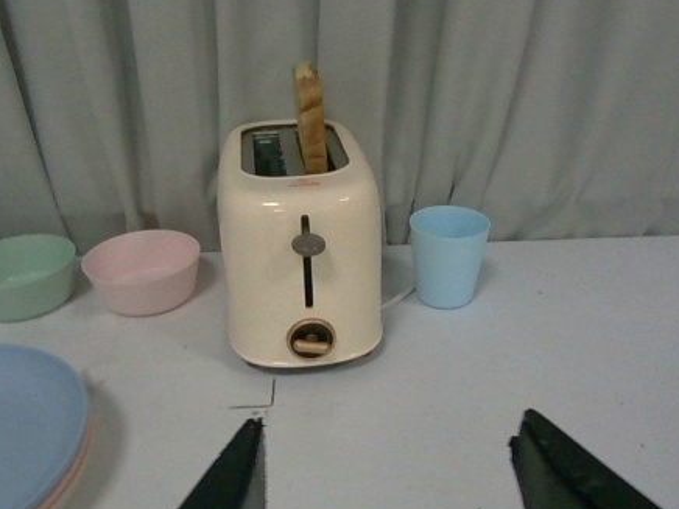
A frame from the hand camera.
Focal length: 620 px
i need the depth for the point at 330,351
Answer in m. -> 0.507 metres.
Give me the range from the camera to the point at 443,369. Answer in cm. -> 53.5 centimetres.
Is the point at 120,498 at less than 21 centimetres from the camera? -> No.
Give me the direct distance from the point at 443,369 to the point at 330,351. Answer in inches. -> 4.0 inches.
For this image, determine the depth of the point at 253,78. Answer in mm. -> 620 millimetres.
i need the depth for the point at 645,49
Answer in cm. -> 63.5 centimetres.
